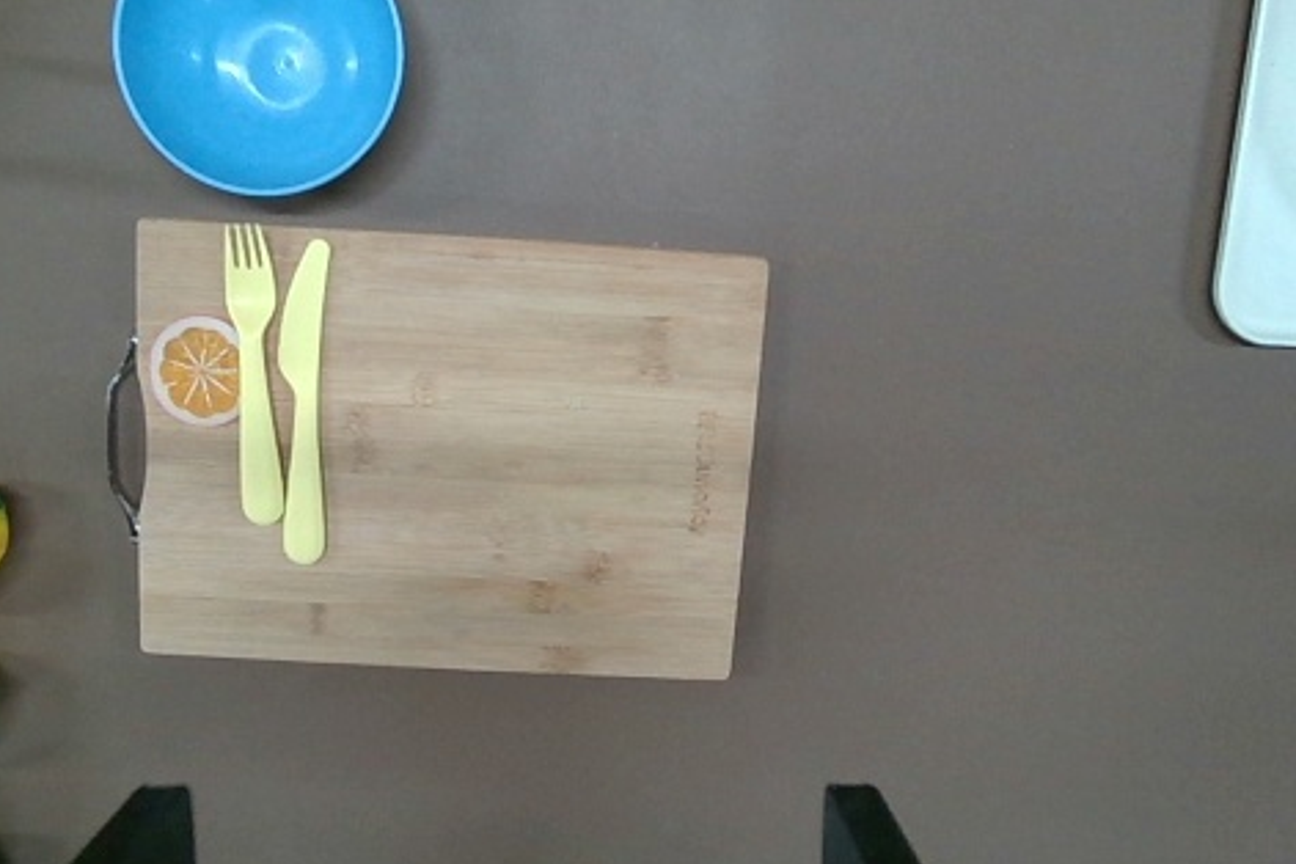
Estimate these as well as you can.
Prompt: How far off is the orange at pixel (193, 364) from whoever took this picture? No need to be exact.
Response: 56 cm

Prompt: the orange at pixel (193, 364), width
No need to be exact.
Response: 5 cm

